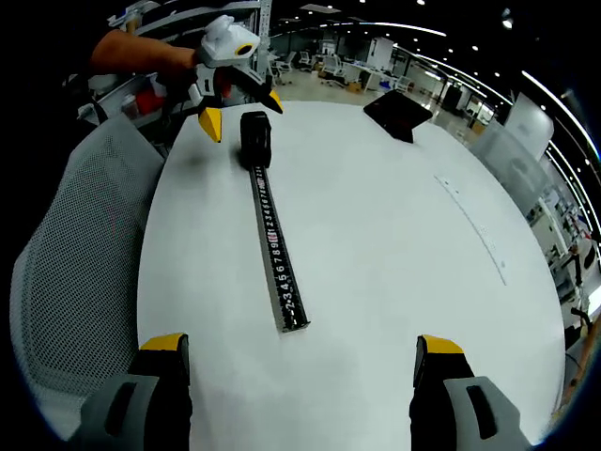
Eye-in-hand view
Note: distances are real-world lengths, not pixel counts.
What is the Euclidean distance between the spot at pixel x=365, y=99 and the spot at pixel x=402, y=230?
~3808 mm
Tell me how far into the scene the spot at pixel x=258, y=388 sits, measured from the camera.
~139 mm
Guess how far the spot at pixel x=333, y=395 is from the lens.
~141 mm
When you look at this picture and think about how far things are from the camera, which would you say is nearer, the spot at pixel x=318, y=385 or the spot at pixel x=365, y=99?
the spot at pixel x=318, y=385
